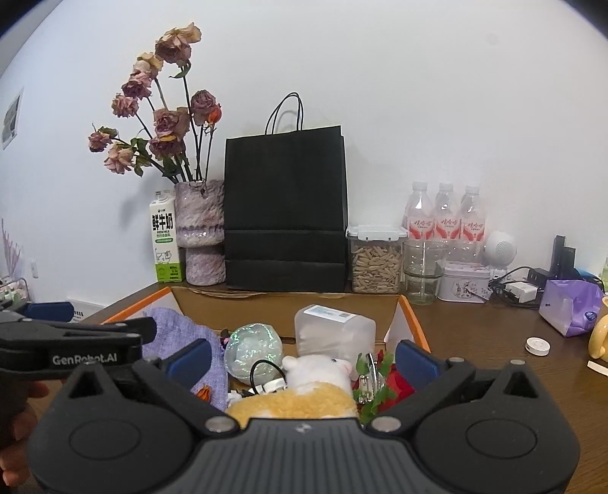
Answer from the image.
**Question:** What is the distance between the camera and the surface at (277, 259)?
a: 14 cm b: 116 cm c: 28 cm d: 57 cm
**Answer:** d

**Question:** What's the distance to the surface at (539, 337) from the camera position?
a: 15 cm b: 32 cm
**Answer:** b

**Question:** depth from camera for the surface at (222, 333)
a: 19 cm b: 38 cm
**Answer:** b

**Question:** So how far away from us is the surface at (110, 259) in this picture?
a: 84 cm b: 138 cm c: 227 cm d: 373 cm
**Answer:** a

**Question:** From where this photo was taken, how far away is the surface at (287, 287)?
a: 58 cm b: 34 cm c: 98 cm
**Answer:** a

**Question:** What's the z-distance of the surface at (391, 174) from the camera?
a: 59 cm b: 38 cm
**Answer:** a

**Question:** How far does the camera sit from the surface at (193, 193)?
a: 36 cm b: 57 cm
**Answer:** b

